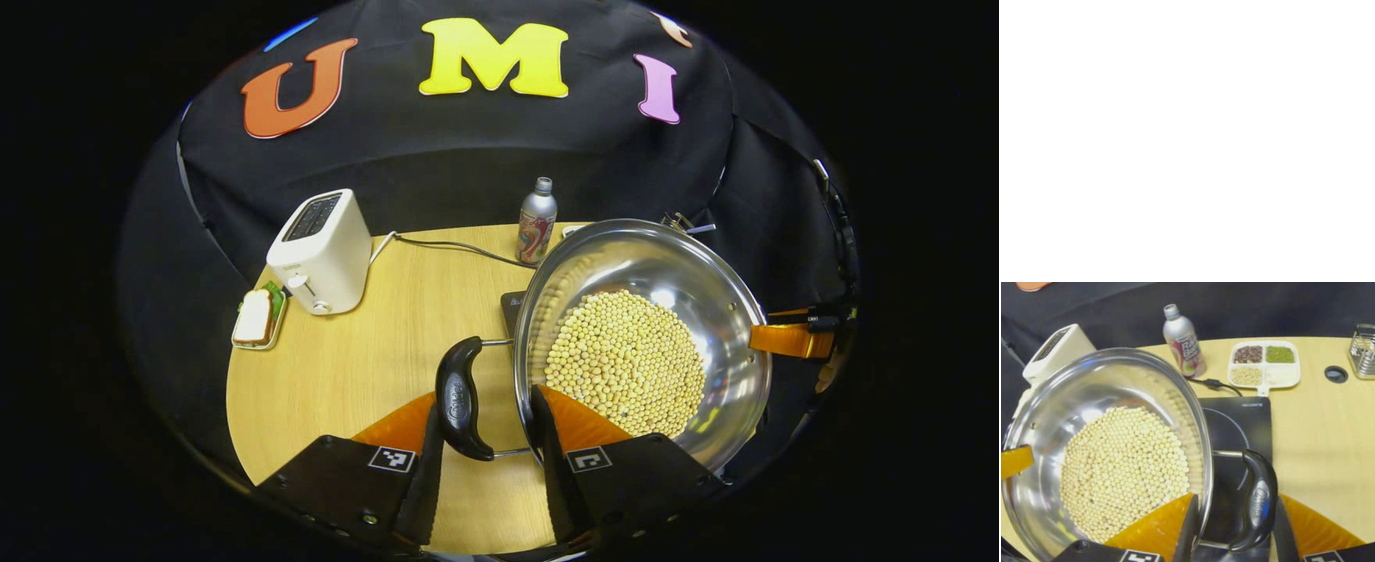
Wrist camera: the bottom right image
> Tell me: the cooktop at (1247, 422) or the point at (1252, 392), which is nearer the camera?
the cooktop at (1247, 422)
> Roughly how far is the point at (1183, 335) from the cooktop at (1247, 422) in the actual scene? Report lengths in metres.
0.207 m
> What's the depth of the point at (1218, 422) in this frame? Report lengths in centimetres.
34.8 cm
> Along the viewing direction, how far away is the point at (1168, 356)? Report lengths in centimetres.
56.3 cm
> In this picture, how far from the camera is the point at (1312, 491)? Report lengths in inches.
10.4 in
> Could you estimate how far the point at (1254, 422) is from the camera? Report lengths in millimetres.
330 mm
